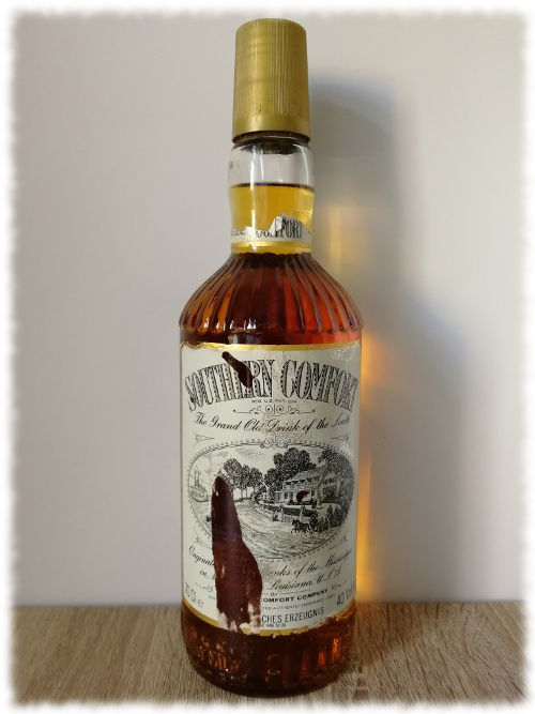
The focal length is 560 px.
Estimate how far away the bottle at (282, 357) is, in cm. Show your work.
Endpoints: (269, 21), (269, 693)
Actual size ~ 31.5 cm
Size in pixels = 693 - 21 = 672 px
Distance from the camera = focal length * actual size / size in pixels = 560 * 31.5 / 672 = 26.2 cm
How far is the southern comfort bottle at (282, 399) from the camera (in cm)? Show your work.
Endpoints: (269, 21), (269, 693)
Actual size ~ 31.5 cm
Size in pixels = 693 - 21 = 672 px
Distance from the camera = focal length * actual size / size in pixels = 560 * 31.5 / 672 = 26.2 cm
